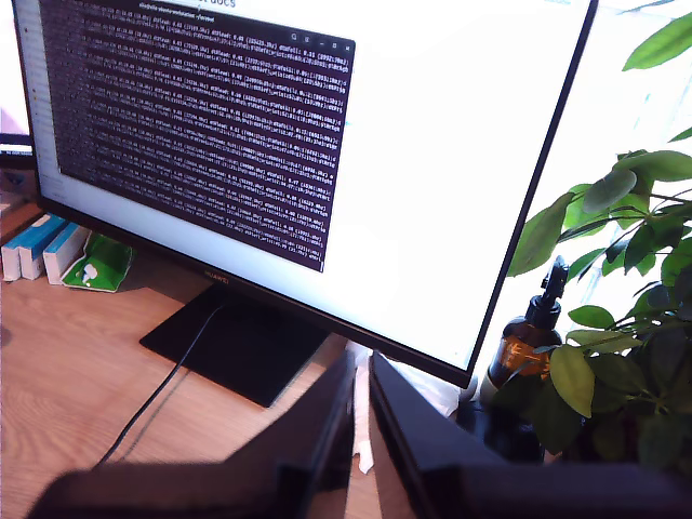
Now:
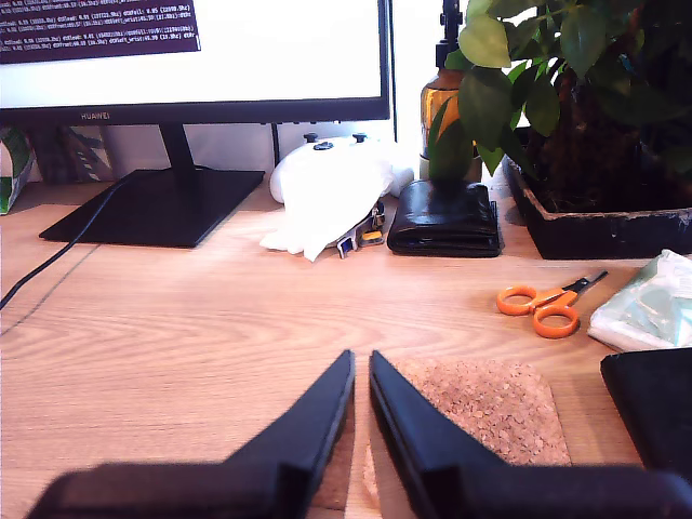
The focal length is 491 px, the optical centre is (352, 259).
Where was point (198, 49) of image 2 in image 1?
[320, 270]
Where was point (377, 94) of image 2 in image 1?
[464, 368]
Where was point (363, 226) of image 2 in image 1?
hidden
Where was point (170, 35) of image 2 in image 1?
[298, 250]
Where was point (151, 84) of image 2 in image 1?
[271, 276]
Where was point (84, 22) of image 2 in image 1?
[229, 210]
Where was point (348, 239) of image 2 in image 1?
hidden
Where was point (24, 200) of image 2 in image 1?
[130, 278]
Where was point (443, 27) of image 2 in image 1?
[543, 290]
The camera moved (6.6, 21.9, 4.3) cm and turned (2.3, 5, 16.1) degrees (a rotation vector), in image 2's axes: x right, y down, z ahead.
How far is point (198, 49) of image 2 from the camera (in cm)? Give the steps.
In image 1: (320, 270)
Lens distortion: small
With the camera's turn undone = (320, 270) rotated by (-2.3, -5, -16.1) degrees = (284, 304)
Shift in y = 304 - 49 = 255 px
Pixels from centre = 304 - 259 = 45 px
Depth = (focal length · move down - pixels from centre · move ahead) / shift = (491 · 21.9 - 45 · 4.3) / 255 = (10752.9 - 193.5) / 255 = 10559.4 / 255 = 41.4 cm
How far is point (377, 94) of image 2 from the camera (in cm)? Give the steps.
In image 1: (464, 368)
Lens distortion: small
With the camera's turn undone = (464, 368) rotated by (-2.3, -5, -16.1) degrees = (449, 357)
Shift in y = 357 - 94 = 263 px
Pixels from centre = 357 - 259 = 98 px
Depth = (focal length · move down - pixels from centre · move ahead) / shift = (491 · 21.9 - 98 · 4.3) / 263 = (10752.9 - 421.4) / 263 = 10331.5 / 263 = 39.3 cm
